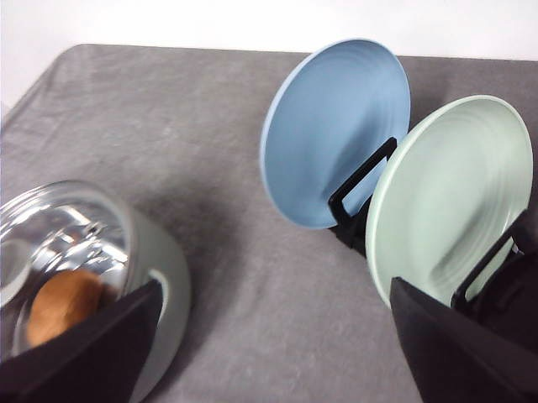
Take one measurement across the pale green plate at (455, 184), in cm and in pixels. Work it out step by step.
Real span ≈ 19.0 cm
Edge pixels: (375, 286), (514, 111)
Span in pixels = √((514 - 375)² + (286 - 111)²) = 223 px
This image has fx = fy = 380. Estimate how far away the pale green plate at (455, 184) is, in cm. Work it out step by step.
Distance from the camera = focal length · real span / span in pixels = 380 · 19.0 / 223 = 32.4 cm
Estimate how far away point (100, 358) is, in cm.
8.7
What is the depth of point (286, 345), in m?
0.414
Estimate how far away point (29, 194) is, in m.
0.423
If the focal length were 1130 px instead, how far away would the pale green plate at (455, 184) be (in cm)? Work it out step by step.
Distance from the camera = focal length · real span / span in pixels = 1130 · 19.0 / 223 = 96.3 cm
